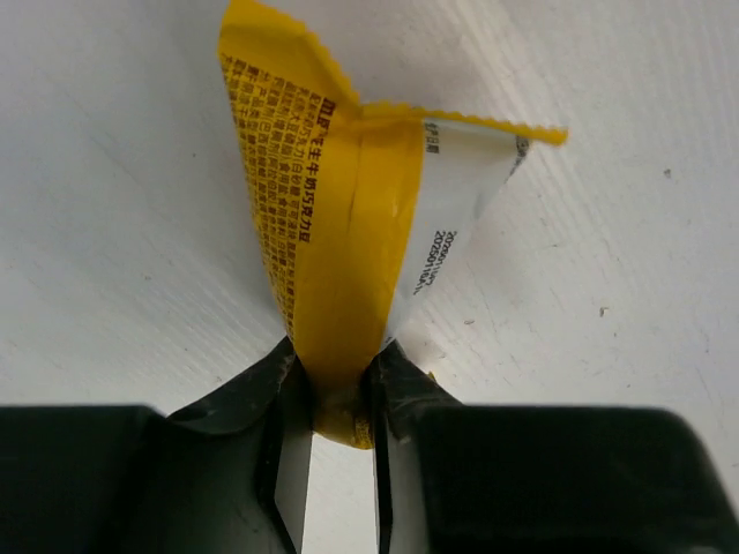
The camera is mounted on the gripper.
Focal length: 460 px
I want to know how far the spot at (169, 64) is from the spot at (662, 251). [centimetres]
14.5
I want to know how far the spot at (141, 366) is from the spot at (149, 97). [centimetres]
9.7
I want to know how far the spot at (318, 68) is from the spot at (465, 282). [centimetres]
7.8
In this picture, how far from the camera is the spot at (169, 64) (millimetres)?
107
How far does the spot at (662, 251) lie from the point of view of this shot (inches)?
5.3
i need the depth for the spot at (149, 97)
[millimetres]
111
